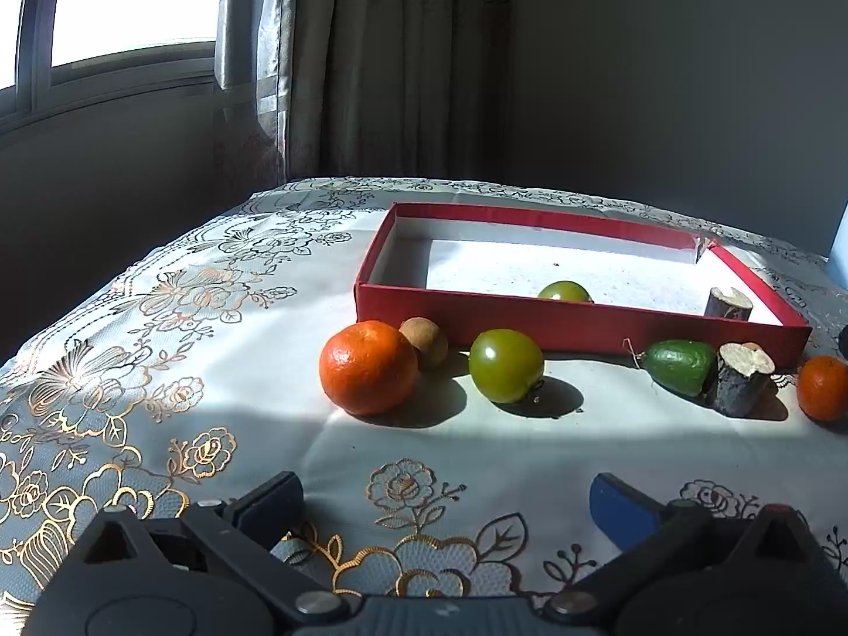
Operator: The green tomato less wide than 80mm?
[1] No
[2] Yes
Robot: 2
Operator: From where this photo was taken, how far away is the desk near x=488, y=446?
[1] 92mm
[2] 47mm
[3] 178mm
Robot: 3
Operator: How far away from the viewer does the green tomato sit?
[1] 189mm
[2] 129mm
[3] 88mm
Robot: 1
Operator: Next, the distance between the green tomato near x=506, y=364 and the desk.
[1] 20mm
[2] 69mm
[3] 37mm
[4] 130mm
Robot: 3
